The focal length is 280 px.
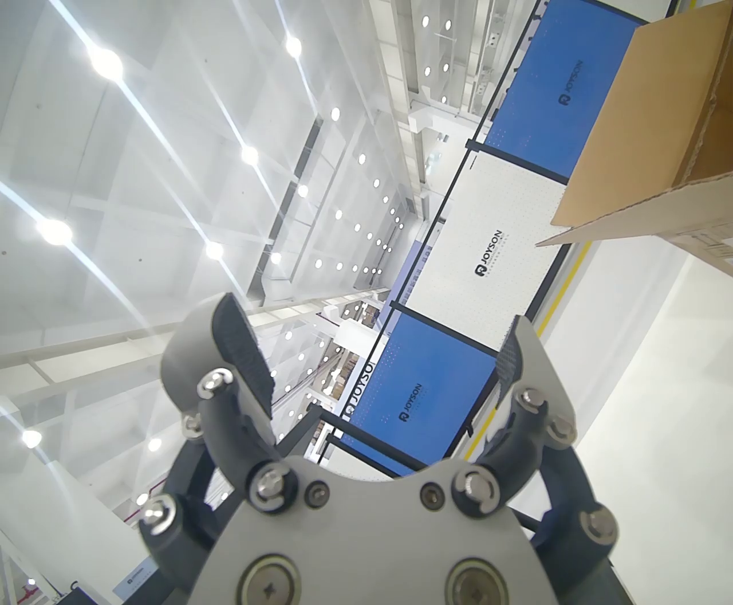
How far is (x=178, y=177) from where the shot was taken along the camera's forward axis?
6.40 meters

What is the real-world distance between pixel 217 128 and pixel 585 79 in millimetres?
7556

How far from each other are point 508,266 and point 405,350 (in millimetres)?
1094

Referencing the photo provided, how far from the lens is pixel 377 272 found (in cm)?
1416.4

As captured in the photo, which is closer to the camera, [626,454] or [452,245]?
[626,454]

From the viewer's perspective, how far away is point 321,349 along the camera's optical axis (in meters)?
13.22

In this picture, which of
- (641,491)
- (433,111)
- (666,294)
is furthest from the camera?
(433,111)

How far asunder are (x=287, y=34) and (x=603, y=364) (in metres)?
9.20

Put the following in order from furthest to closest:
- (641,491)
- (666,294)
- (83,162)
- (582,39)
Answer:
(83,162)
(582,39)
(666,294)
(641,491)

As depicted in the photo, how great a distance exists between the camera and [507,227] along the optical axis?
7.144ft

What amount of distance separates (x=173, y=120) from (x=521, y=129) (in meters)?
7.01

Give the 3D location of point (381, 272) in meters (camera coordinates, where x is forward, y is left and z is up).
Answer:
(14.185, -0.379, 1.535)

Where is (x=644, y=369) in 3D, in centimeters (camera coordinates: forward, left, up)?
(103.7, -108.9, -27.3)

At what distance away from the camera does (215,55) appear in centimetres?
548.4

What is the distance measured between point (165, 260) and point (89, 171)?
2810mm

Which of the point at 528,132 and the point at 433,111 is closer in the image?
the point at 528,132

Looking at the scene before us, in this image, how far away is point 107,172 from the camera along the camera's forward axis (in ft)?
16.79

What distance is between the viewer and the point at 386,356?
2437 millimetres

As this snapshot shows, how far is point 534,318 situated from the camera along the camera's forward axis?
221.0 cm

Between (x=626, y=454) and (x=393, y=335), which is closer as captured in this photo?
(x=626, y=454)

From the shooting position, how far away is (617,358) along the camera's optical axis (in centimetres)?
124.7

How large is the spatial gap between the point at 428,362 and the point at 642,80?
222.5 centimetres

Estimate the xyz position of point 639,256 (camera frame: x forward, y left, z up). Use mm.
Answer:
(1399, -1435, 250)
